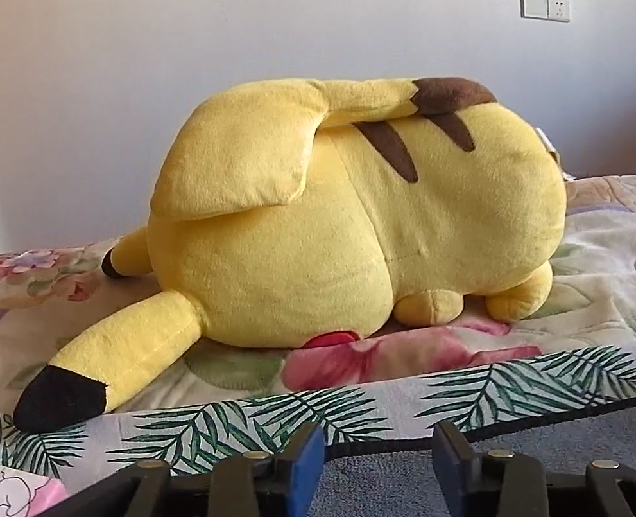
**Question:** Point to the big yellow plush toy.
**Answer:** (352,212)

